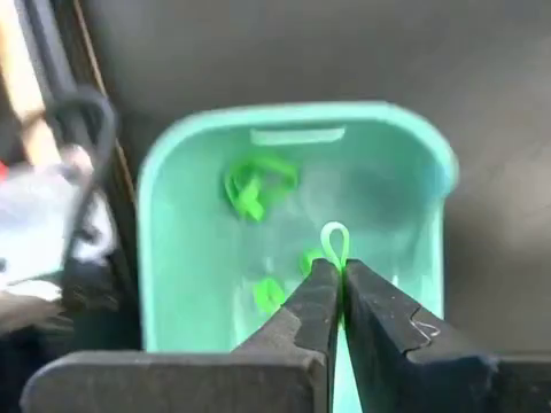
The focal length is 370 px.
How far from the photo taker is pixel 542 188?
148mm

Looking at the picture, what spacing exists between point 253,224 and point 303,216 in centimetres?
2.3

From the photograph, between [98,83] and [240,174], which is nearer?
[240,174]

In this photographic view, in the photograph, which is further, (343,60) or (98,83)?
(98,83)

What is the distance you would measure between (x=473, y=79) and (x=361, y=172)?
2.48 inches

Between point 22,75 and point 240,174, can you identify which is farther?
point 22,75

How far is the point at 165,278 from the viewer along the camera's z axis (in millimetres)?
137

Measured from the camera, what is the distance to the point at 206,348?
0.155m

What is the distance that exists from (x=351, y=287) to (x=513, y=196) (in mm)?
109

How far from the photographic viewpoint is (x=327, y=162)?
0.161m

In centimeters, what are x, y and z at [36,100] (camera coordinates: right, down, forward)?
(-12.2, -5.4, 20.0)

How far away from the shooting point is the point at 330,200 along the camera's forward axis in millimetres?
163

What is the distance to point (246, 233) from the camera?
17.0 centimetres

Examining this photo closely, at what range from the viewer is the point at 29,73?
0.664 ft

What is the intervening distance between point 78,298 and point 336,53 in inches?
6.34

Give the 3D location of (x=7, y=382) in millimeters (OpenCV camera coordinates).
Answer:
(-89, 59, 130)

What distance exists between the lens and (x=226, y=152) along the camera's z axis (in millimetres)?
152

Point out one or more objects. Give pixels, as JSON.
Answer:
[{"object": "light teal basket", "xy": [396, 149]}, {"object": "bright green rubber band", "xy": [335, 240]}]
